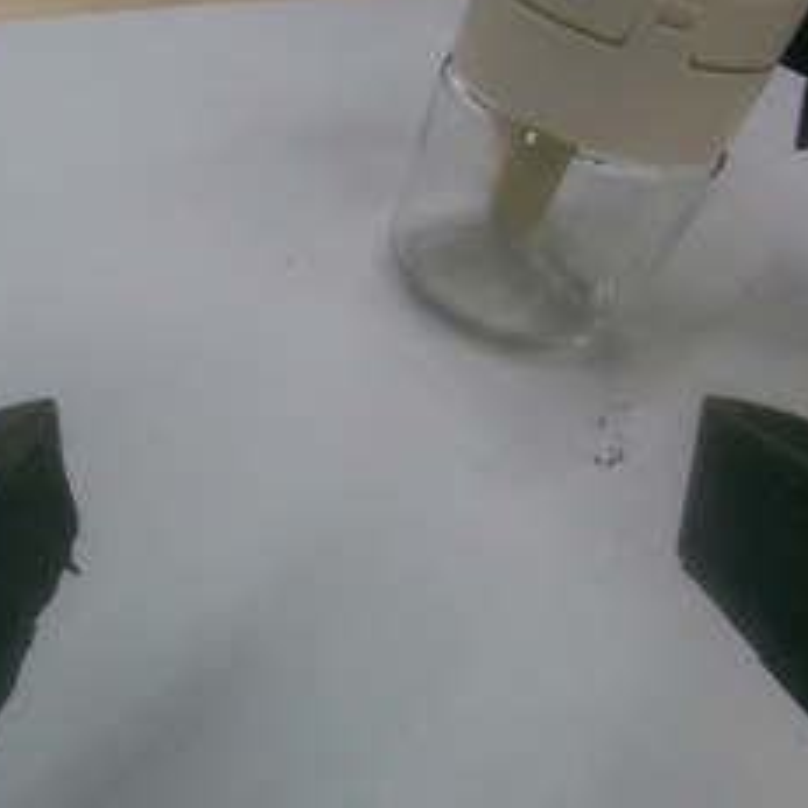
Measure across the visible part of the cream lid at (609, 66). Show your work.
True size ~ 7.4 cm
Edge pixels: (459, 66), (771, 66)
Size in the image = 771 - 459 = 312 px
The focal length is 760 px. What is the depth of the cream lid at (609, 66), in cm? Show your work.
Depth = focal length * true size / size in the image = 760 * 7.4 / 312 = 18.0 cm
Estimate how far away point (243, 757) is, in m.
0.14
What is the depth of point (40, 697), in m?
0.14
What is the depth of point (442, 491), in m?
0.20
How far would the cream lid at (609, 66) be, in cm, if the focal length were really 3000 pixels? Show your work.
Depth = focal length * true size / size in the image = 3000 * 7.4 / 312 = 71.2 cm
